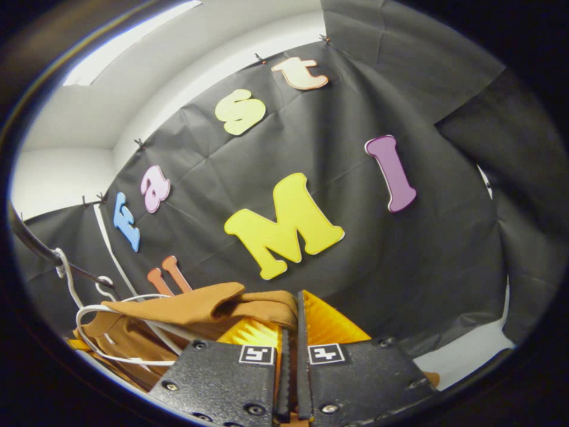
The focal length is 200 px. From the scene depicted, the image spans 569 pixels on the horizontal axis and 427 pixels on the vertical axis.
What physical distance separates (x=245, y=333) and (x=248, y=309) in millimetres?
22

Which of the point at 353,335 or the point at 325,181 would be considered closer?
the point at 353,335

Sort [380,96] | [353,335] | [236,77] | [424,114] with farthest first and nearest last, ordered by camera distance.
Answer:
[236,77]
[380,96]
[424,114]
[353,335]

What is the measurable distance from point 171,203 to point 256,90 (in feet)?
2.216

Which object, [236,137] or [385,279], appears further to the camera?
[236,137]

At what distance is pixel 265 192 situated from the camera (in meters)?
0.656

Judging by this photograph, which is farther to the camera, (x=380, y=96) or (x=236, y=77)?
(x=236, y=77)

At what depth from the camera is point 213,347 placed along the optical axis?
0.199ft

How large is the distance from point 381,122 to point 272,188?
0.488 meters

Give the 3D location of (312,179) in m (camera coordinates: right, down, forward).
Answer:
(0.091, -0.130, 0.625)

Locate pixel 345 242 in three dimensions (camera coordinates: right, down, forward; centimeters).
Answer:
(20.2, 10.7, 60.1)

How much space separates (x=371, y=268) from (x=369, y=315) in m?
0.255

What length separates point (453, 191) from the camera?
19.08 inches

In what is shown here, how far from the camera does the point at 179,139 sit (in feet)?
2.428

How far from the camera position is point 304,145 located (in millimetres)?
626

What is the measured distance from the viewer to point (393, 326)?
61.6 centimetres

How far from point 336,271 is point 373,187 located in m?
0.342

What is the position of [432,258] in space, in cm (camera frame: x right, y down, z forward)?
(57.0, 19.6, 55.6)

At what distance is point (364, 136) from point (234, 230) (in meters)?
0.596

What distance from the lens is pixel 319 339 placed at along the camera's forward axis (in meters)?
0.074

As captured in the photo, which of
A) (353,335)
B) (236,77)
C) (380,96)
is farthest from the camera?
(236,77)

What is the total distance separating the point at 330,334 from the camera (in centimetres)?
7.7

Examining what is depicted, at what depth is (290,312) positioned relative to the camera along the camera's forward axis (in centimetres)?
10.3
